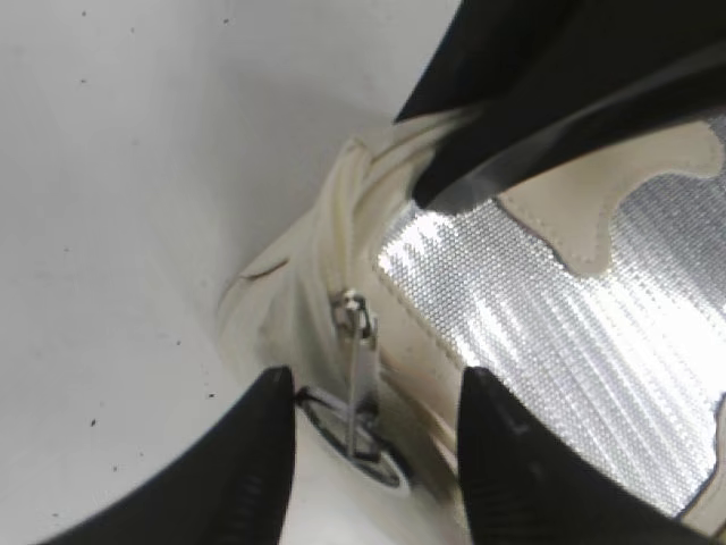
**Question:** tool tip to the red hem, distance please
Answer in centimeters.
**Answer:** I don't see the red hem anywhere in the frame.

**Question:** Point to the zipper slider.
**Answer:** (360, 324)

